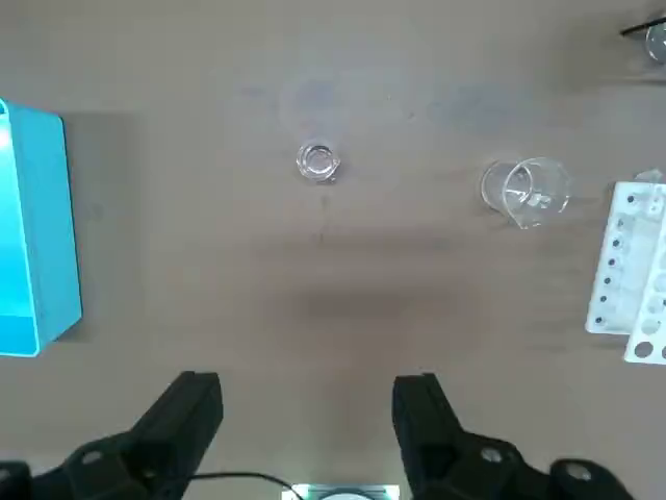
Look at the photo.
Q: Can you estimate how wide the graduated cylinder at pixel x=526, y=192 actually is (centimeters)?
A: Roughly 12.1 cm.
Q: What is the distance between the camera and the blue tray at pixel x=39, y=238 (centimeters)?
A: The depth is 52.4 cm.
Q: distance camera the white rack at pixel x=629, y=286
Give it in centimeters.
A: 55.1 cm from the camera.
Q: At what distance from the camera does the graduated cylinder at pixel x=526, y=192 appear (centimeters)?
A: The depth is 55.1 cm.
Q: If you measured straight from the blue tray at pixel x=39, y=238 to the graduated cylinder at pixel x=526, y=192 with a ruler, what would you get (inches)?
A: Approximately 25.8 in.
